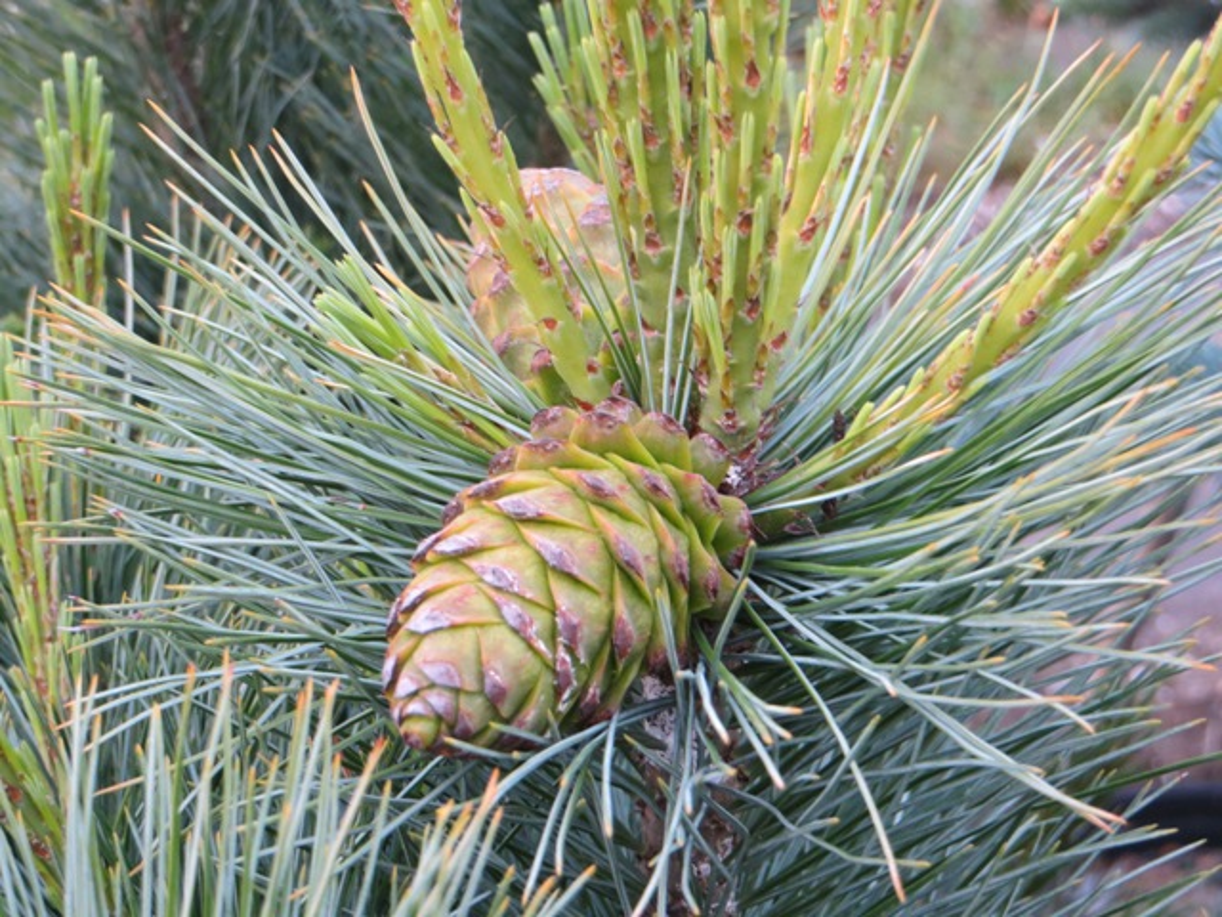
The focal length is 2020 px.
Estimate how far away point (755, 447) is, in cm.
43.3
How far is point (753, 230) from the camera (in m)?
0.397
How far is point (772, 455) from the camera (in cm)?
44.4
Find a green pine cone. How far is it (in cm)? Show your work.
Position in the image: (560, 579)
Edge pixels: (400, 725), (709, 442)
Size in pixels = √((709 - 400)² + (725 - 442)²) = 419 px
Actual size ≈ 8.0 cm
Distance = focal length × actual size / size in pixels = 2020 × 8.0 / 419 = 38.6 cm
